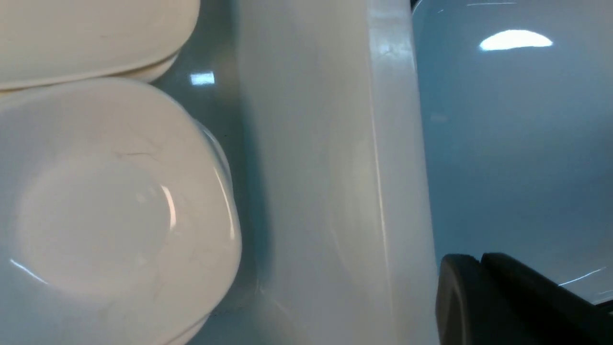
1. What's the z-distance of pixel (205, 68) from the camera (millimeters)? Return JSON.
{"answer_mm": 259}
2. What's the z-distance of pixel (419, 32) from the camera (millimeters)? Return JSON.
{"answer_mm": 309}
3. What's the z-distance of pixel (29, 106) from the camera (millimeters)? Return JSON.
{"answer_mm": 184}
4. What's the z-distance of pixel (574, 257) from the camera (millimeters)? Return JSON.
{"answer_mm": 347}
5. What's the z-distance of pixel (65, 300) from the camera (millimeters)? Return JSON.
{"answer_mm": 197}
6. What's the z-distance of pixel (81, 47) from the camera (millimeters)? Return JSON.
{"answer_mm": 212}
